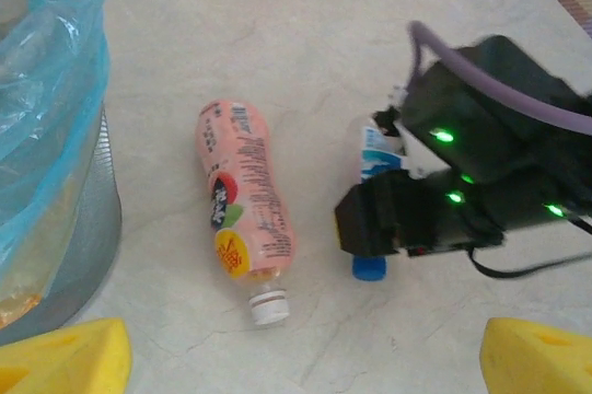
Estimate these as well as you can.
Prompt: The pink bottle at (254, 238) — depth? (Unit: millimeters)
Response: It's 347 mm away.

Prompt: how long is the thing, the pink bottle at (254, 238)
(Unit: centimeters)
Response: Maybe 20.4 cm.

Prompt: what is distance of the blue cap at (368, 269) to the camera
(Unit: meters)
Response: It's 0.376 m away.

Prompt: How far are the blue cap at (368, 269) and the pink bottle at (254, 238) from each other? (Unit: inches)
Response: That's roughly 4.2 in.

